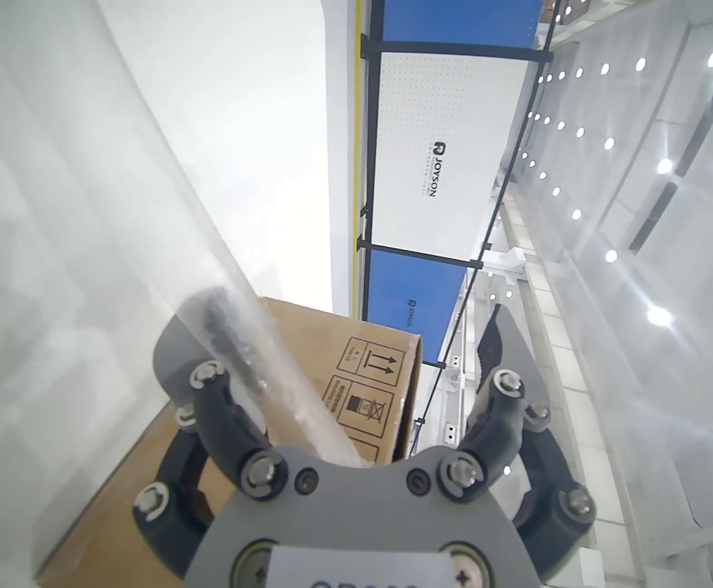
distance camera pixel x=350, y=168 around 1.99 m
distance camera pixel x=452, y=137 around 1.88 m
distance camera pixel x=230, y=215 around 0.21 m
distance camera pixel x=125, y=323 around 0.15 m
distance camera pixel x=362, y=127 around 1.99 m
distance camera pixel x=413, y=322 around 2.99 m
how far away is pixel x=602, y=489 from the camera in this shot around 3.77 m
